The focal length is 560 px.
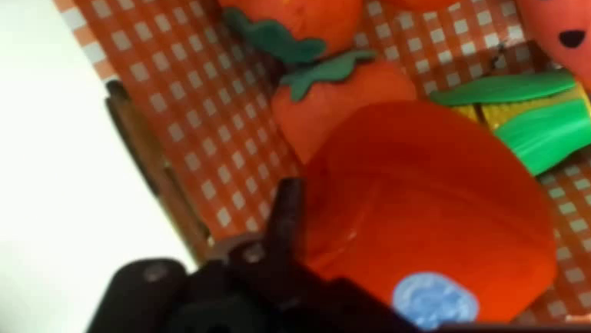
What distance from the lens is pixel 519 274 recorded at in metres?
0.164

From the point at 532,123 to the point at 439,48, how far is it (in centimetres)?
5.5

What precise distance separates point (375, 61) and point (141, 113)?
0.297 feet

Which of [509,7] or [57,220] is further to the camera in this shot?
[57,220]

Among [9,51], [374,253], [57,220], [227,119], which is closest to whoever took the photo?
[374,253]

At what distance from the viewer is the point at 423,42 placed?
0.242 meters

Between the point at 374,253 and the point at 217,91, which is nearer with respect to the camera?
the point at 374,253

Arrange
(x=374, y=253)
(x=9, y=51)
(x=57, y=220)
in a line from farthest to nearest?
(x=57, y=220) → (x=9, y=51) → (x=374, y=253)

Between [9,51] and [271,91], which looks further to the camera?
[9,51]

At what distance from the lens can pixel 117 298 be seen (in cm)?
10.6

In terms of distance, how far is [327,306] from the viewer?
9.4cm

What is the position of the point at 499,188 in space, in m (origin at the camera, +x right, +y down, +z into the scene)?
(0.062, 0.007, 0.168)

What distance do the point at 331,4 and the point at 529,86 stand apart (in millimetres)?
85

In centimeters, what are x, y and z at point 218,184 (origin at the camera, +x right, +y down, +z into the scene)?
(-2.5, 0.6, 19.4)

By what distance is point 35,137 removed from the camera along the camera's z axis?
292mm

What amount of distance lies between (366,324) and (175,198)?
3.96 inches

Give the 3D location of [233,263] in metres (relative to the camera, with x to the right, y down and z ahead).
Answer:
(-0.012, 0.019, 0.116)

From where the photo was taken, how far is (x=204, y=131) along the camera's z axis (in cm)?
19.5

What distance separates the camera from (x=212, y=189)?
0.191 m

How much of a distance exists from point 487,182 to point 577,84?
7.4cm

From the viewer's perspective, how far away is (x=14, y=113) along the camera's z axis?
0.288m

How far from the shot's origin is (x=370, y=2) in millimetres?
238

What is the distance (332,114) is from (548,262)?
0.090 meters
